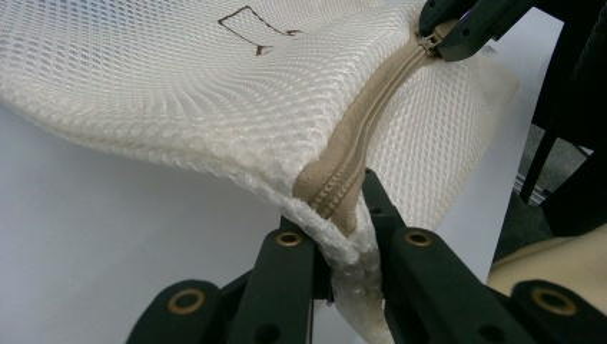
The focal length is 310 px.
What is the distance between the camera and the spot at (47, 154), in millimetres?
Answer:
137mm
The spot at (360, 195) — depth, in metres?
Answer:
0.084m
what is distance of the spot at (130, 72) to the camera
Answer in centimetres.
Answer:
15.7cm
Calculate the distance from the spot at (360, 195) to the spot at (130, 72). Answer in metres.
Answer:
0.139m
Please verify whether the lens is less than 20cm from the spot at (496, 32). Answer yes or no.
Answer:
yes
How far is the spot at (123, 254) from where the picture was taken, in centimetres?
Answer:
12.1cm
